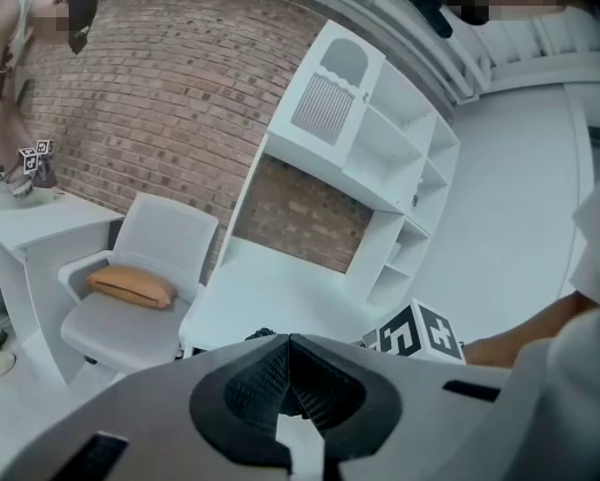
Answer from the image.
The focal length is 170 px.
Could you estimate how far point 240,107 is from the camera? 71 cm
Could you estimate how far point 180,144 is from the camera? 67 cm
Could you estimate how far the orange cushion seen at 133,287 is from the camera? 49 cm
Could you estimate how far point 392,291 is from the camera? 95 cm
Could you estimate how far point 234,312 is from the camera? 38 cm
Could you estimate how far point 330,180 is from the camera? 80 cm
